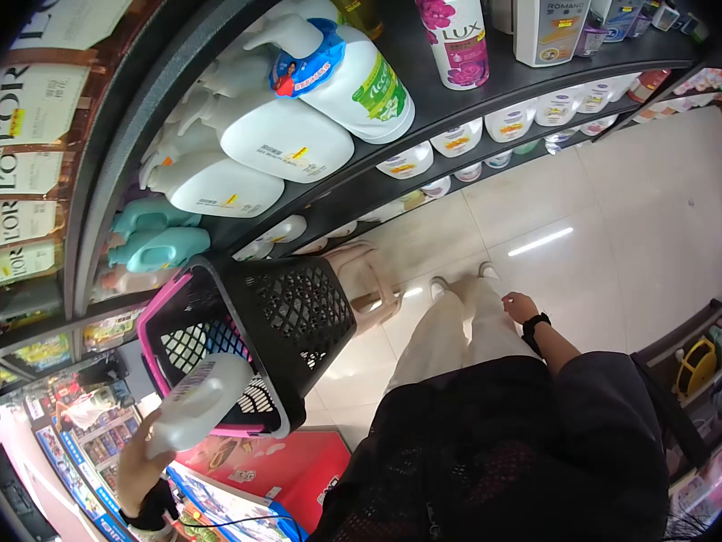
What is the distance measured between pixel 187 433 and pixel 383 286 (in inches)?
39.18

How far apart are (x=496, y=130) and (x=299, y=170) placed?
0.473m

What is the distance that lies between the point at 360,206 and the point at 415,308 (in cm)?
67.8

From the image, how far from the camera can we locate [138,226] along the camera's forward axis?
1.317ft

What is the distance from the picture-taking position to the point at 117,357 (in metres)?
1.268

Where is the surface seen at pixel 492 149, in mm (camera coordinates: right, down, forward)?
(341, -320, 618)

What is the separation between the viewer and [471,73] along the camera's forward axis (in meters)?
0.266

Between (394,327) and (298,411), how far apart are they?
949mm

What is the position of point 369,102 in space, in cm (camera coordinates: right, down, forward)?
(0.8, -17.8, 25.3)

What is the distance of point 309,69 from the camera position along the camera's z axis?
19.6 cm

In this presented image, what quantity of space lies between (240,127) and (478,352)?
550 mm

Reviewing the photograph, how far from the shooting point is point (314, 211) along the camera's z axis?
824mm

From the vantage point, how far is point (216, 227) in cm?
54.4

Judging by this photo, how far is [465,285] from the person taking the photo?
1.184 meters

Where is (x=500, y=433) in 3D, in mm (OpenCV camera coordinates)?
(174, 203, 272)

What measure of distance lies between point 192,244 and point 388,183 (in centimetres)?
51.8

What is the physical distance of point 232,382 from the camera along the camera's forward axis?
37.3 cm

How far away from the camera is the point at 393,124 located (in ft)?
1.031
